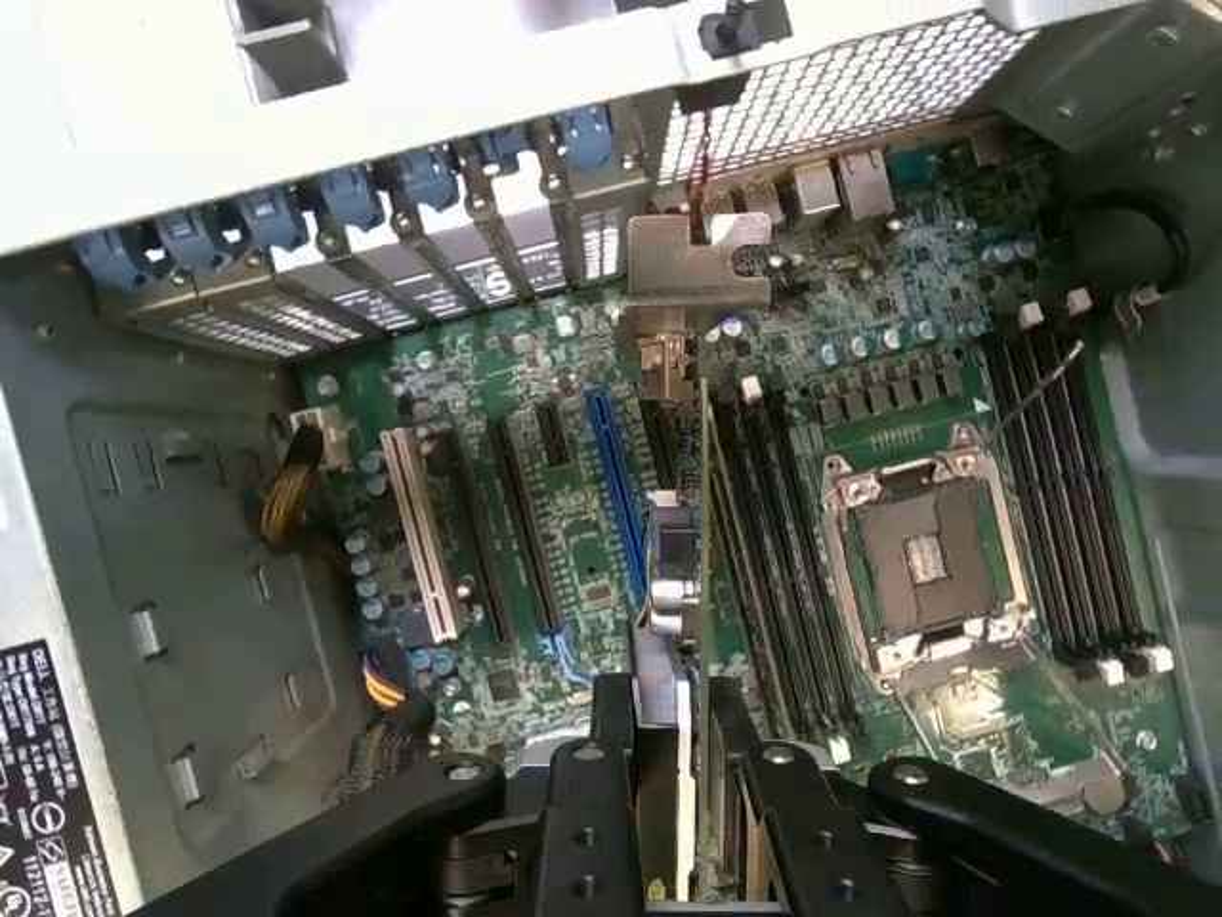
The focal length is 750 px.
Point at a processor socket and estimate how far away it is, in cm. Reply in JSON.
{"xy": [930, 562], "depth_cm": 30.8}
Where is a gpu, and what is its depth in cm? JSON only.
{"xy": [673, 554], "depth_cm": 14.6}
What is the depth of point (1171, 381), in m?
0.279
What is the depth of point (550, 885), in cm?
7.5
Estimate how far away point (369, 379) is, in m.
0.307
